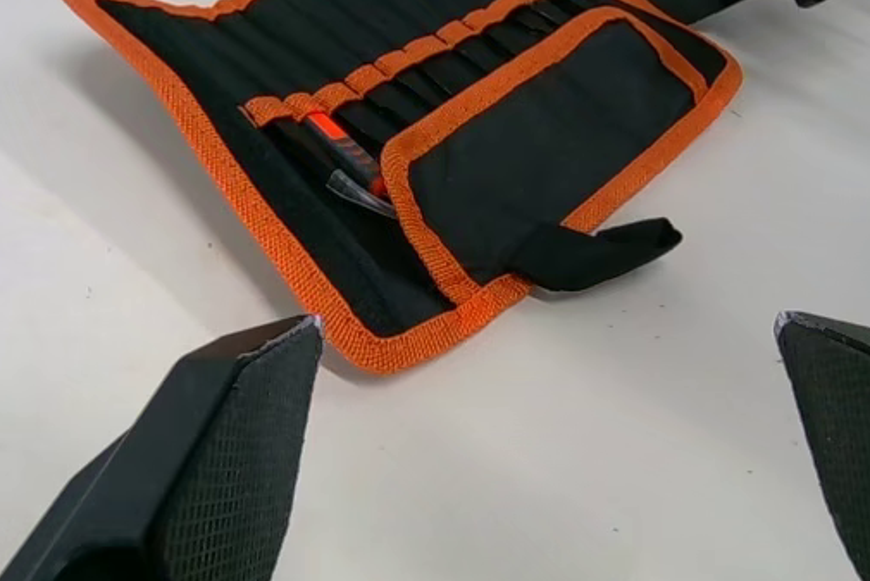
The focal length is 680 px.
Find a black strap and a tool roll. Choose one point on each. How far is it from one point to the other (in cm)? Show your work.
Black strap: at (560, 257), depth: about 21.0 cm
Tool roll: at (422, 114), depth: about 24.0 cm
Gap across the image: about 6.8 cm
Depth gap = 24.0 - 21.0 = 3.0 cm
Total distance = sqrt(gap across the image^2 + depth gap^2) = sqrt(6.8^2 + 3.0^2) = 7.4 cm
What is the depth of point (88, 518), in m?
0.056
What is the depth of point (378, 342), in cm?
18.3
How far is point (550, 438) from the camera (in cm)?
18.3
